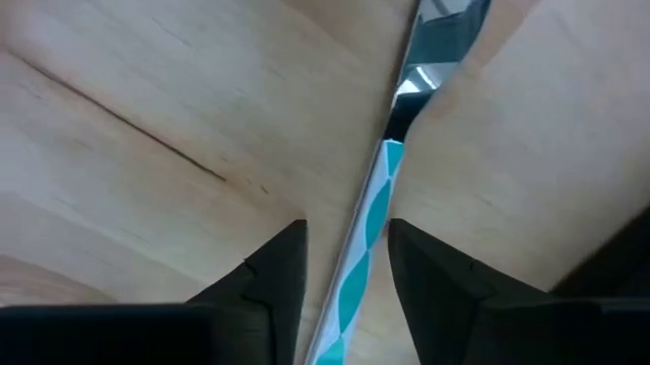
[request] Is the gap between the fingertips and the thin teal-and-white patterned strip at (330, 346) smaller than 2.1 centimetres? (yes/no)
[reply] No
